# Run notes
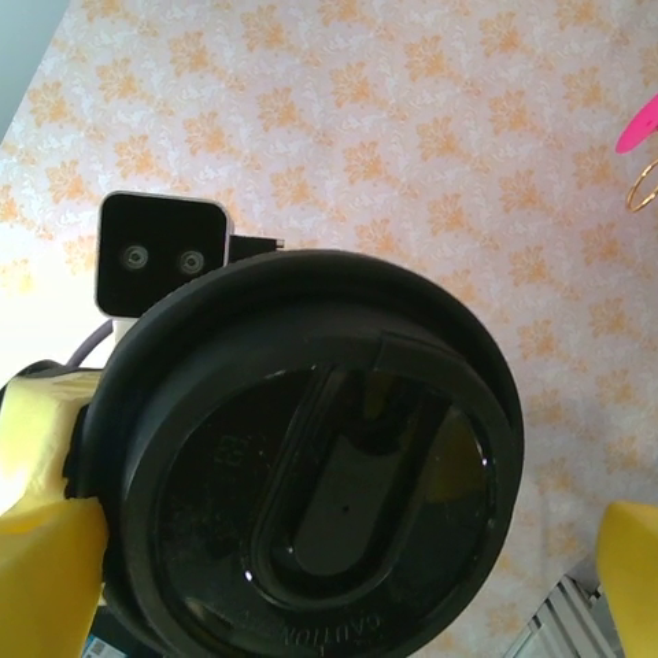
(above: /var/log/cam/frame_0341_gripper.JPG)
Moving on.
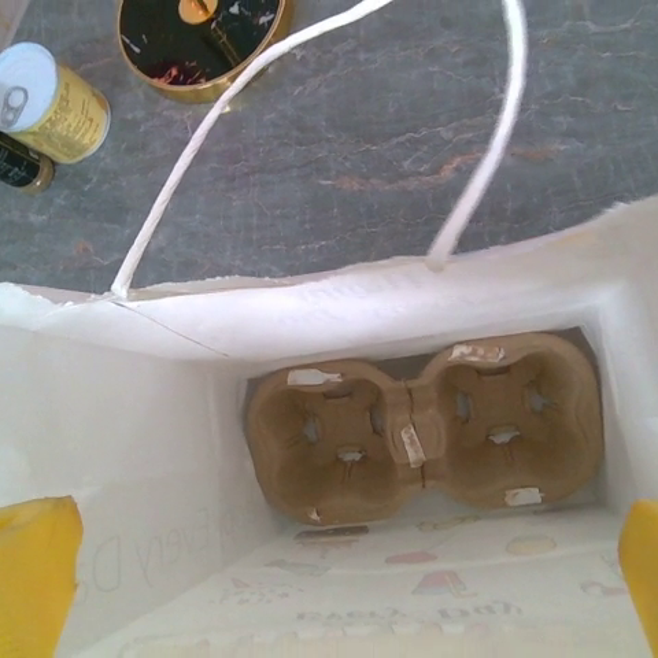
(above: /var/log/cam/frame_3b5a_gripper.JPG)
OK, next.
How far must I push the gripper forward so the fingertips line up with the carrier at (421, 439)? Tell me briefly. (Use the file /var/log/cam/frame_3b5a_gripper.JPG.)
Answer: 7.5 inches or so.
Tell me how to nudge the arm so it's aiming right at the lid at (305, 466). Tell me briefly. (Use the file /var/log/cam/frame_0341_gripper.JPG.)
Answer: You'd go 0.3 inches to the left and 0.5 inches up.
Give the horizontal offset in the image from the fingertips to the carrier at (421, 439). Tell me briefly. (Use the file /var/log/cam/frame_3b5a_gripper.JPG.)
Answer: 1.6 inches to the right to line up with the carrier at (421, 439).
